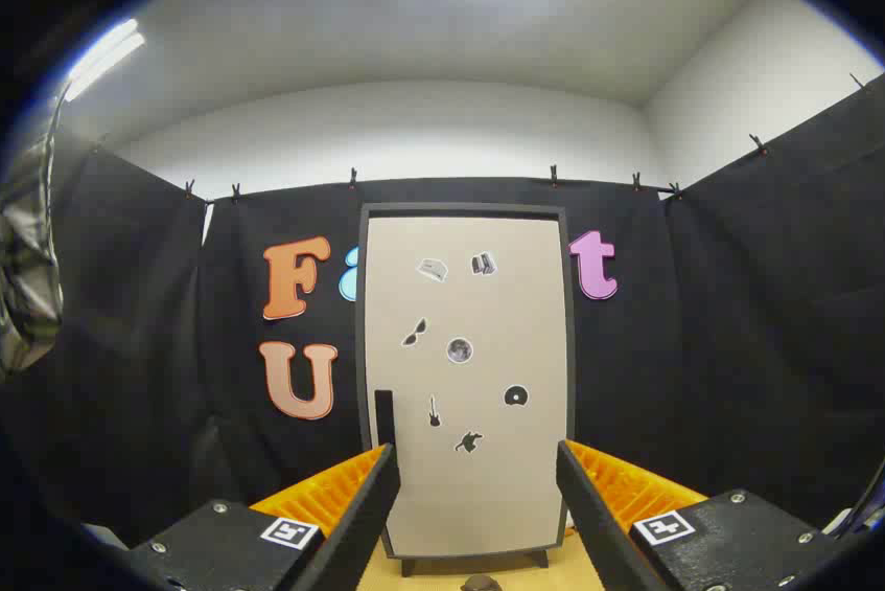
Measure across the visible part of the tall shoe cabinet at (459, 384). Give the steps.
Real size ≈ 34.6 cm
Edges: (367, 387), (573, 382)
Apparent size = √((573 − 367)² + (387 − 382)²) = 206 px
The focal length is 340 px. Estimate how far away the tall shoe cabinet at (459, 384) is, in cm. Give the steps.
Depth = focal length × real size ÷ apparent size = 340 × 34.6 ÷ 206 = 57.1 cm
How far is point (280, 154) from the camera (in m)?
1.550
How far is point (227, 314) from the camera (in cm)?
101.2
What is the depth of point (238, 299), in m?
1.030
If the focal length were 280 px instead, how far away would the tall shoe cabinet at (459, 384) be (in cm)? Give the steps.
Depth = focal length × real size ÷ apparent size = 280 × 34.6 ÷ 206 = 47.0 cm
